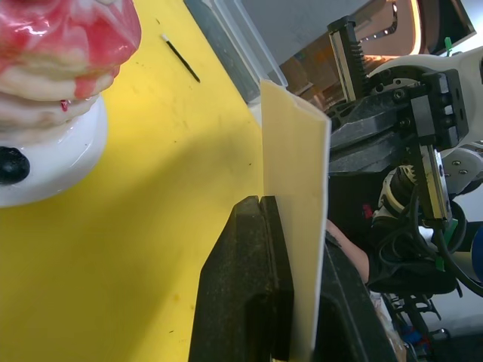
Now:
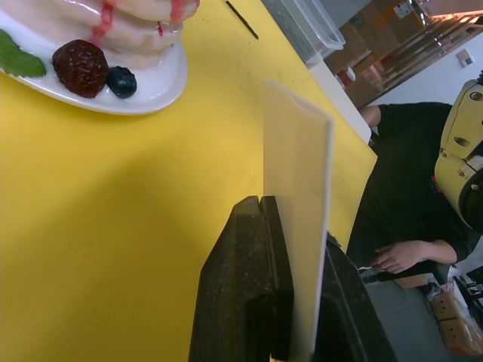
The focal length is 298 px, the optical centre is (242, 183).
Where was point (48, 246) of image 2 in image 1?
out of view
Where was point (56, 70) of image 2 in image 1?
out of view
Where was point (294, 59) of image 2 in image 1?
[237, 99]
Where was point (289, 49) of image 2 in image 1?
[232, 89]
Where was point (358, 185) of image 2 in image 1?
hidden
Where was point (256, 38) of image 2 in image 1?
[198, 81]
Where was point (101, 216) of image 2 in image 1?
out of view
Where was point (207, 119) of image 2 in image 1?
[129, 185]
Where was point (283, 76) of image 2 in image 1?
[223, 121]
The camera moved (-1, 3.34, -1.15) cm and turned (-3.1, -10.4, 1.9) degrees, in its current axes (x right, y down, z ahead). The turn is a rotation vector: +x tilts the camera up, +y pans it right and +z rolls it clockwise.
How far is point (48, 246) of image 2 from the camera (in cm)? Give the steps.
In image 1: out of view, so can't triangulate
Depth by eye ≈ 9.4 cm
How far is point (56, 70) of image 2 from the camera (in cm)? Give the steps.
In image 1: out of view, so can't triangulate
Depth by eye ≈ 10.4 cm
